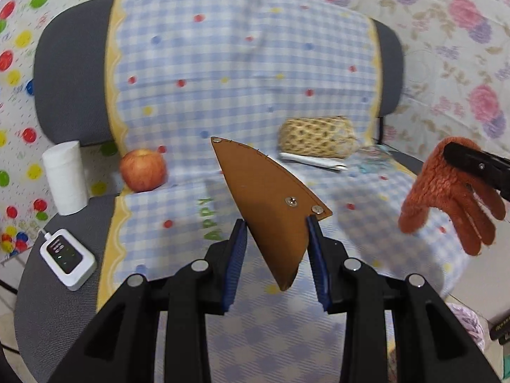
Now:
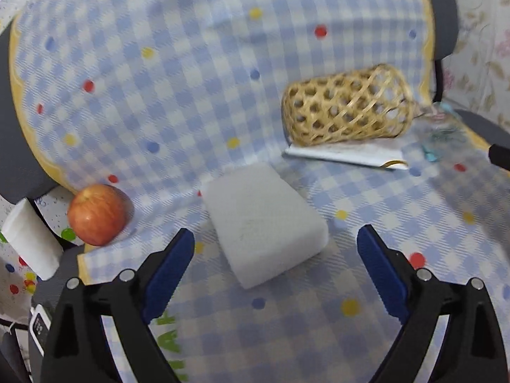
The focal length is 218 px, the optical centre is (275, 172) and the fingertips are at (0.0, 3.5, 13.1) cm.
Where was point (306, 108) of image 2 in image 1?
[295, 132]
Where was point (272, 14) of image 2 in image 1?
[287, 78]
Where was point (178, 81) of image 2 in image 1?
[233, 101]
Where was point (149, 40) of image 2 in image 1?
[227, 73]
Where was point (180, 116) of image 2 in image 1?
[227, 121]
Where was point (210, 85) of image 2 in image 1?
[248, 108]
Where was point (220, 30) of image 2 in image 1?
[260, 80]
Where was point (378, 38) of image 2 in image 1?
[341, 100]
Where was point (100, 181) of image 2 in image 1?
[151, 148]
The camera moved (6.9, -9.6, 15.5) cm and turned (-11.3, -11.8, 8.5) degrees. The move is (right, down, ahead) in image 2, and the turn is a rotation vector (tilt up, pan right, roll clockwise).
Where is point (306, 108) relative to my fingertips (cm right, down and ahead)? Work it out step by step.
Same point in image 1: (295, 132)
Lens distortion: small
Without the rotation = (295, 132) rotated by (11.3, 11.8, -8.5) degrees = (334, 76)
Disparity in y = 76 - 108 = -32 px
Pixels from centre = 76 - 172 = -96 px
Depth = (focal length × move down - pixels from centre × move ahead) / disparity = (218 × (-9.6) - (-96) × 15.5) / (-32) = (-2092.8 - (-1488)) / (-32) = -604.8 / (-32) = 18.9 cm
Right of the camera ≈ 2.8 cm
Down from the camera ≈ -5.7 cm
Offset = (right, down, depth) - fingertips = (2.8, -5.7, 18.9) - (0.0, 3.5, 13.1) = (2.8, -9.2, 5.8) cm
Would closing now pinch that exact spot? no
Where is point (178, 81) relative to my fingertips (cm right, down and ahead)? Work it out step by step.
Same point in image 1: (233, 101)
Lens distortion: too large to triangulate
Depth by eye ≈ 17.9 cm
Right of the camera ≈ -9.2 cm
Down from the camera ≈ -8.6 cm
Offset = (right, down, depth) - fingertips = (-9.2, -8.6, 17.9) - (0.0, 3.5, 13.1) = (-9.2, -12.1, 4.8) cm
Would closing now pinch that exact spot? no
